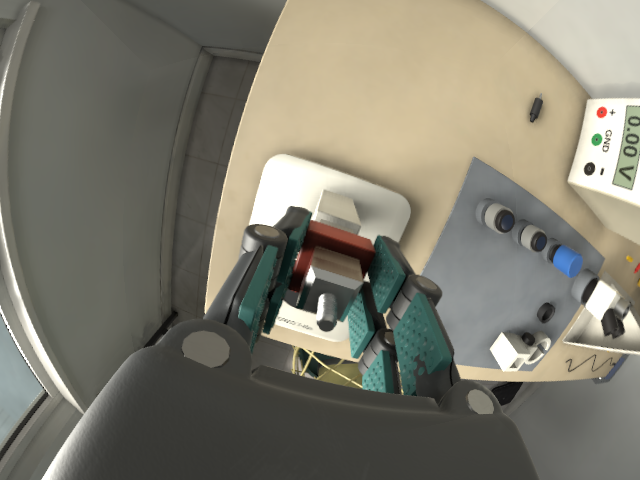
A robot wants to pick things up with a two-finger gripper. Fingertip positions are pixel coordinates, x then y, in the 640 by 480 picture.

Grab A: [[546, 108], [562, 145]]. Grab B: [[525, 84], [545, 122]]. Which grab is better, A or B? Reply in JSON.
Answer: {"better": "B", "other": "misses"}

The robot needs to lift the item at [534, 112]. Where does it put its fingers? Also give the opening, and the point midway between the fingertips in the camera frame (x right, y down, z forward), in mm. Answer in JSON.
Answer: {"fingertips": [[526, 99], [541, 113]], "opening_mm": 34, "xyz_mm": [288, -179, 215]}

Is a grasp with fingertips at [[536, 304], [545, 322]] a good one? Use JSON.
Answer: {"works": true}

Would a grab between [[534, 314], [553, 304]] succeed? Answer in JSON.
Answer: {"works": true}

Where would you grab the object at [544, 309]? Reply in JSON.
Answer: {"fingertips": [[532, 319], [555, 303]]}

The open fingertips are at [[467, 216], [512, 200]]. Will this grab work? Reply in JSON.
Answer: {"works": true}

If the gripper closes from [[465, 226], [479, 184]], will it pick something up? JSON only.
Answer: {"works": false, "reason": "misses"}

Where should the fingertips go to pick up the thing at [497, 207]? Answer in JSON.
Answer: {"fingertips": [[482, 233], [498, 194]]}

